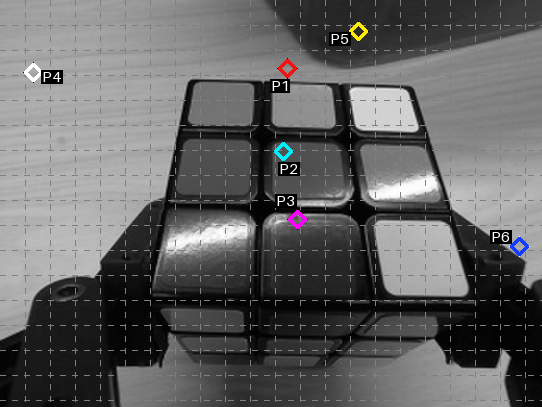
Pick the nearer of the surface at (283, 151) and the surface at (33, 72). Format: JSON {"estimate": "surface at (283, 151)"}
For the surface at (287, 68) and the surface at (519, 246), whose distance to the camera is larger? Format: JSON {"estimate": "surface at (287, 68)"}
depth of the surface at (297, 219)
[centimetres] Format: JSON {"estimate_cm": 6.8}
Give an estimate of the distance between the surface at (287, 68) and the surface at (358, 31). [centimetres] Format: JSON {"estimate_cm": 4.3}
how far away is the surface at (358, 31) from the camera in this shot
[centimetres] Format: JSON {"estimate_cm": 19.4}
